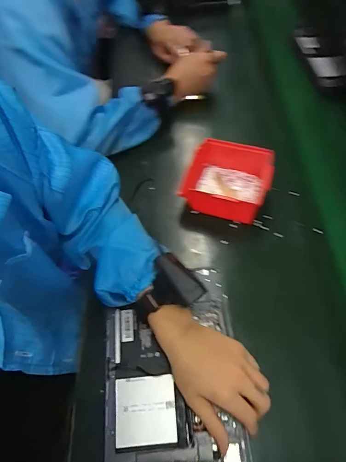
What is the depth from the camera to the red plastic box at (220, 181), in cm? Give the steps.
Edge pixels: (187, 168), (269, 190)
Real size across the line of sight ≈ 14.8 cm
Size in pixels = √((269 − 187)² + (190 − 168)²) = 85 px
Focal length ≈ 330 px
Depth = focal length × real size / size in pixels = 330 × 14.8 / 85 = 57.5 cm
